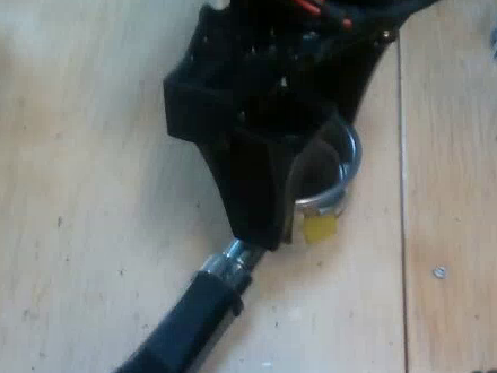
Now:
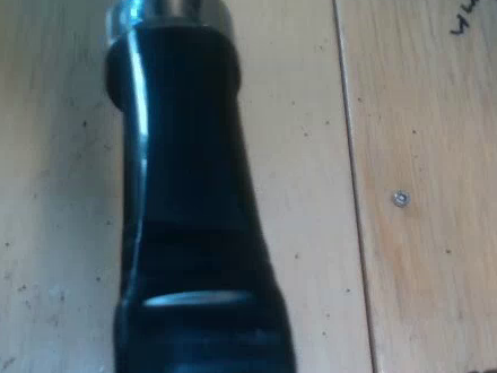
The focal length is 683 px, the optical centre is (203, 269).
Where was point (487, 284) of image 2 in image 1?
out of view
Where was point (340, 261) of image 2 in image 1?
[387, 320]
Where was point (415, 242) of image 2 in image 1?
[449, 308]
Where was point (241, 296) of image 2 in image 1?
moved
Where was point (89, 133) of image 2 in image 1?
[201, 214]
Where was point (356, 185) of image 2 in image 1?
[405, 261]
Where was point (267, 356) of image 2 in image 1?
moved
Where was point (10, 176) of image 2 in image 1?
[143, 244]
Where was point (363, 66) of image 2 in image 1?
[419, 165]
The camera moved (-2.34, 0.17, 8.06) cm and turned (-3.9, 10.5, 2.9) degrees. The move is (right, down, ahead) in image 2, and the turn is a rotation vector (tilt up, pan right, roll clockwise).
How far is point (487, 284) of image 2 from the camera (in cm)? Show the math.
Same point in image 1: out of view, so can't triangulate
Depth ≈ 24.6 cm
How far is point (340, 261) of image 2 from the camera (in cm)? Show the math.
Same point in image 1: (387, 320)
Lens distortion: small
With the camera's turn undone = (387, 320) rotated by (3.9, -10.5, -2.9) degrees = (259, 266)
Parallax in x = 259 − 340 = -81 px
Pixels from centre = 259 − 203 = 56 px
Depth = (focal length × move right − pixels from centre × move ahead) / parallax = (683 × (-2.34) − 56 × 8.06) / (-81) = (-1598.22 − 451.36) / (-81) = -2049.58 / (-81) = 25.3 cm
